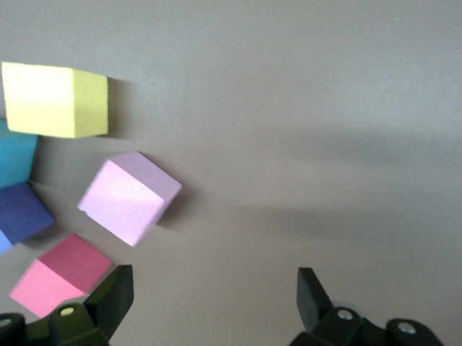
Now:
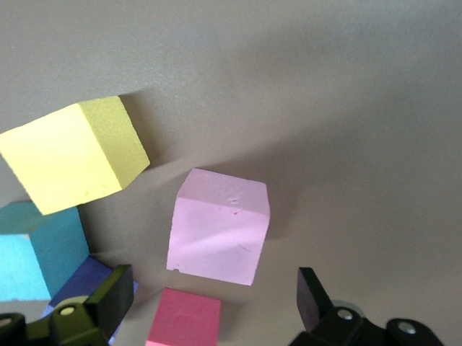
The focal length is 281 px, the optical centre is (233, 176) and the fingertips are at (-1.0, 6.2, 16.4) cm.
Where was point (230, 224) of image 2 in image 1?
[136, 194]
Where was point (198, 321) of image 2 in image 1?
[85, 266]
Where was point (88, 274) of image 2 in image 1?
[18, 196]
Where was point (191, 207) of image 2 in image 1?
[114, 171]
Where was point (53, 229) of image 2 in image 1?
[10, 145]
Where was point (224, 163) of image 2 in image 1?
[158, 157]
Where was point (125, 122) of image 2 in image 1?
[103, 97]
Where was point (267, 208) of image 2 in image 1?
[168, 198]
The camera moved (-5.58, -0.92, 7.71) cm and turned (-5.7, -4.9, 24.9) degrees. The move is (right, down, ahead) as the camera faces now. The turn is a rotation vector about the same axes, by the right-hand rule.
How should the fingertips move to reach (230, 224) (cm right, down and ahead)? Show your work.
In image 1: (136, 194)
Lens distortion: small
Corrected for the turn = (136, 194) rotated by (5.7, 4.9, -24.9) degrees = (172, 200)
Disparity in x = 172 - 230 = -58 px
Pixels from centre = 172 - 233 = -61 px
Depth = (focal length · move right - pixels from centre · move ahead) / disparity = (281 · (-5.58) - (-61) · 7.71) / (-58) = (-1567.98 - (-470.31)) / (-58) = -1097.67 / (-58) = 18.9 cm
Right of the camera = (x - centre x) · depth / focal length = (230 - 233) · 18.9 / 281 = -0.2 cm
Down from the camera = (y - centre y) · depth / focal length = (224 - 176) · 18.9 / 281 = 3.2 cm
Offset = (right, down, depth) - fingertips = (-0.2, 3.2, 18.9) - (-1.0, 6.2, 16.4) = (0.8, -3.0, 2.5) cm
Would closing now pinch that exact spot? no
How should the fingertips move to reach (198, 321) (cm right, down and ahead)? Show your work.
In image 1: (85, 266)
Lens distortion: small
Corrected for the turn = (85, 266) rotated by (5.7, 4.9, -24.9) degrees = (160, 279)
Disparity in y = 279 - 321 = -42 px
Pixels from centre = 279 - 176 = 103 px
Depth = (focal length · move down - pixels from centre · move ahead) / disparity = (281 · (-0.92) - 103 · 7.71) / (-42) = (-258.52 - 794.13) / (-42) = -1052.65 / (-42) = 25.1 cm
Right of the camera ≈ -3.2 cm
Down from the camera ≈ 13.2 cm
Offset = (right, down, depth) - fingertips = (-3.2, 13.2, 25.1) - (-1.0, 6.2, 16.4) = (-2.2, 7.0, 8.7) cm
Would closing now pinch that exact spot? no
